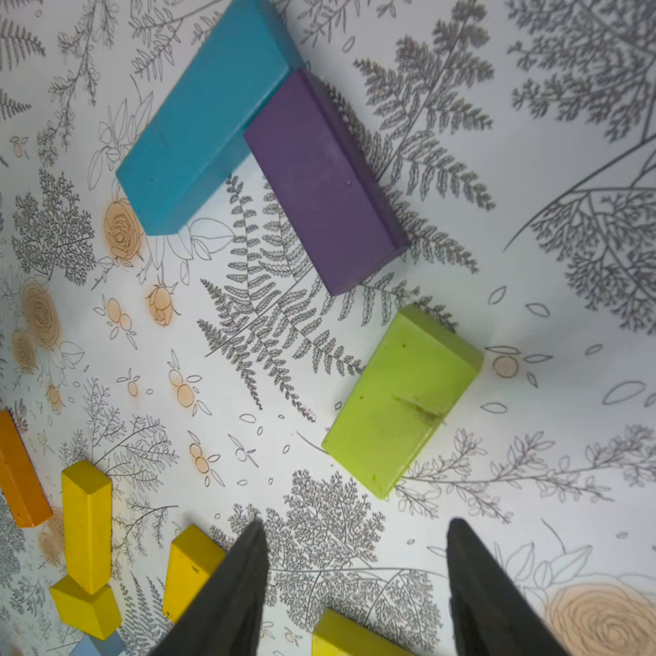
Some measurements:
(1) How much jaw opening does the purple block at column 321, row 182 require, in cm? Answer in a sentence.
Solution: Width-wise, the purple block at column 321, row 182 comes in at 3.0 cm.
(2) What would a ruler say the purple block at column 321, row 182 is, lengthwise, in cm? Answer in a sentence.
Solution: The object referred to as the purple block at column 321, row 182 is roughly 6.1 cm long.
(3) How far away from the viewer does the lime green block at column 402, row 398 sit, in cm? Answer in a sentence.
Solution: The distance from the camera to the lime green block at column 402, row 398 is 12.2 cm.
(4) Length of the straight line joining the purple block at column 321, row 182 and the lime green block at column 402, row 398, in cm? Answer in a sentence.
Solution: Going straight from the purple block at column 321, row 182 to the lime green block at column 402, row 398 covers 7.0 cm.
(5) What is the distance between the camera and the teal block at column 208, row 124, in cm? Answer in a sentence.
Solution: From where the picture was taken, the teal block at column 208, row 124 is about 13.0 cm away.
